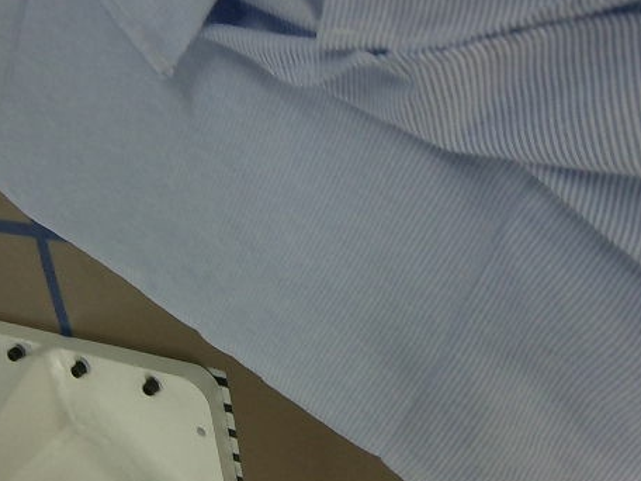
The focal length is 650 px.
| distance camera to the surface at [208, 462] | 17 in |
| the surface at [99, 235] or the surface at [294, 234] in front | The surface at [294, 234] |
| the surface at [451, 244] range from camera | 11 in |
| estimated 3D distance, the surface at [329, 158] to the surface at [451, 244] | 3 in |
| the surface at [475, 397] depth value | 12 in |
